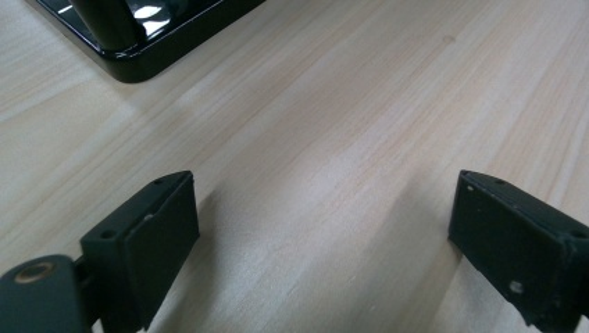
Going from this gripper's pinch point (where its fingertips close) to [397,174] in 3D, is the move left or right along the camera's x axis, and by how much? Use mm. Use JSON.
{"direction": "right", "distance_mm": 29}

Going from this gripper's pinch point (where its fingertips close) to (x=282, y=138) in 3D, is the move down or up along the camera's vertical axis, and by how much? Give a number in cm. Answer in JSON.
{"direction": "up", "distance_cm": 1.9}

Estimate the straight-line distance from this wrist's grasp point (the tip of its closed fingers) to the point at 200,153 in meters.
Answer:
0.047

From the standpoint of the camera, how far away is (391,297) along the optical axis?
0.092 meters

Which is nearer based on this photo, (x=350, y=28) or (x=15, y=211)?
(x=15, y=211)

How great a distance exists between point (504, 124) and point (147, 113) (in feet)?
0.477

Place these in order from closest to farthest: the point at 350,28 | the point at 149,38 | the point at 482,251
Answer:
1. the point at 482,251
2. the point at 149,38
3. the point at 350,28

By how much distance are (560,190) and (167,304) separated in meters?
0.140

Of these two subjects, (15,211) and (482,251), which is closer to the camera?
(482,251)

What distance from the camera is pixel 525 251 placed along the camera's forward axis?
0.064 metres

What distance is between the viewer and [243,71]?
13.4cm

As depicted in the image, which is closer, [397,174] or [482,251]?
[482,251]

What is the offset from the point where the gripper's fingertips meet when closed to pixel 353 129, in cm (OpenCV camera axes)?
(1.4, -2.2, 0.7)

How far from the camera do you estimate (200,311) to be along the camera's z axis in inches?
3.56

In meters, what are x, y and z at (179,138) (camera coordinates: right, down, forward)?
(-0.045, -0.011, 0.118)

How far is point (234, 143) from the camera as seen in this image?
0.384 ft

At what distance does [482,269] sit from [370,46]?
10.6 centimetres

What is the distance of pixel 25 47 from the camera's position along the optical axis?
13.9cm

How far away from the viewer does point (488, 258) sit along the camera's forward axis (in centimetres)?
7.5

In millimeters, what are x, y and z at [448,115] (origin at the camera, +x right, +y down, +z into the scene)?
(63, -21, 123)

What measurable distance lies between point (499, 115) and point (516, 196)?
0.220 ft

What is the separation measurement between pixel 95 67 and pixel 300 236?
0.119m

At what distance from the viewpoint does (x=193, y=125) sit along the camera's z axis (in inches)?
4.75

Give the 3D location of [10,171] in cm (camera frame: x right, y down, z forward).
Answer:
(-10.5, 0.2, 11.0)

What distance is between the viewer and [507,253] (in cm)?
6.9

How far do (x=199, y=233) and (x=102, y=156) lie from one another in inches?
2.01

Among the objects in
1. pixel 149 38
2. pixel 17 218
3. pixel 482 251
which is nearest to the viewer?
pixel 482 251
